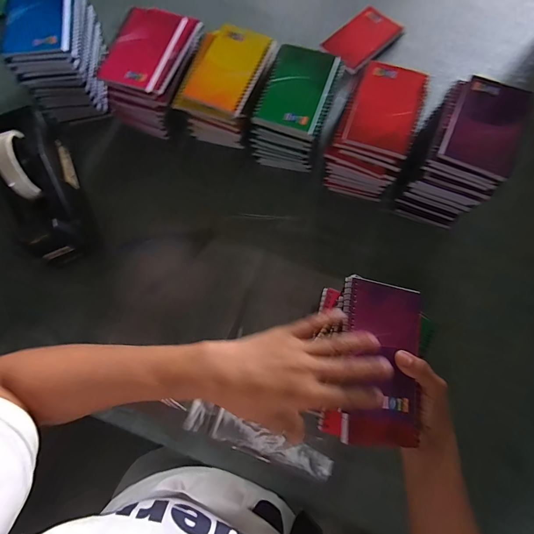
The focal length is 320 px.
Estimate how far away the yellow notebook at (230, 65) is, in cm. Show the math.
Edges: (228, 24), (186, 109)
Physical span ≈ 13.0 cm
Span in the image = sqrt((228 - 186)^2 + (109 - 24)^2) = 95 px
Depth = focal length * physical span / span in the image = 320 * 13.0 / 95 = 43.8 cm
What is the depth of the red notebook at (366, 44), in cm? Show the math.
Edges: (345, 68), (399, 23)
Physical span ≈ 12.2 cm
Span in the image = sqrt((399 - 345)^2 + (68 - 23)^2) = 70 px
Depth = focal length * physical span / span in the image = 320 * 12.2 / 70 = 55.8 cm
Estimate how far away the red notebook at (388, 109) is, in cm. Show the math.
Edges: (398, 66), (372, 151)
Physical span ≈ 11.5 cm
Span in the image = sqrt((398 - 372)^2 + (151 - 66)^2) = 89 px
Depth = focal length * physical span / span in the image = 320 * 11.5 / 89 = 41.3 cm
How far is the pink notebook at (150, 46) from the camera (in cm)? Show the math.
Edges: (170, 12), (128, 88)
Physical span ≈ 12.2 cm
Span in the image = sqrt((170 - 128)^2 + (88 - 12)^2) = 87 px
Depth = focal length * physical span / span in the image = 320 * 12.2 / 87 = 44.9 cm
